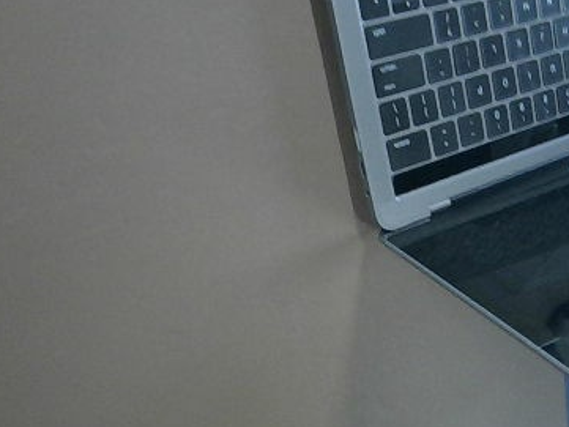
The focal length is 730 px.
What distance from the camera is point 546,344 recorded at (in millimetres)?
289

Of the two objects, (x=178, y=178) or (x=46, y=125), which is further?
(x=178, y=178)

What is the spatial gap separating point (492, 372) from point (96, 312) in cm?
23.5

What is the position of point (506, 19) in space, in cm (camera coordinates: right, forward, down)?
(11.9, 39.4, -10.3)

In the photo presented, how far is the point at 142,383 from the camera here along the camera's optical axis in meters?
0.316

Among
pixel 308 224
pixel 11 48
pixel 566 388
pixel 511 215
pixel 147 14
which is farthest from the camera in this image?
pixel 566 388

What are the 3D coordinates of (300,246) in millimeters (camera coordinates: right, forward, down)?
(8, 350, 16)

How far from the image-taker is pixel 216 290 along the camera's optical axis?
0.330 meters

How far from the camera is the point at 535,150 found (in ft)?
1.346

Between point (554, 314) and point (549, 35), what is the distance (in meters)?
0.180

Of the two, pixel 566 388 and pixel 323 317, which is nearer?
pixel 323 317

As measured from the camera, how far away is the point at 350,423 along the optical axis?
37.1 cm

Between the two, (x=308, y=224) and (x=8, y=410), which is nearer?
(x=8, y=410)

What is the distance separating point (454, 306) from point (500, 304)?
0.088m

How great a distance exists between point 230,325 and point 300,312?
37 mm

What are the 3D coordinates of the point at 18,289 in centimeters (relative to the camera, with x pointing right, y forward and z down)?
(-10.4, 28.9, 3.0)

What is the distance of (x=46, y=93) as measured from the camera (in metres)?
0.290

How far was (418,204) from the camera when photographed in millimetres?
373

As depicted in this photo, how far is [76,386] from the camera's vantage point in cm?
30.2

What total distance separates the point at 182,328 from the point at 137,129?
88 millimetres

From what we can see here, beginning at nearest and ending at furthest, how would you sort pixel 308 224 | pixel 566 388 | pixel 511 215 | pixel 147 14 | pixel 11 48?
pixel 11 48, pixel 147 14, pixel 308 224, pixel 511 215, pixel 566 388

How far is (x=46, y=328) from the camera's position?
295 millimetres

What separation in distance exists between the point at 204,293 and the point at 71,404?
0.072 metres
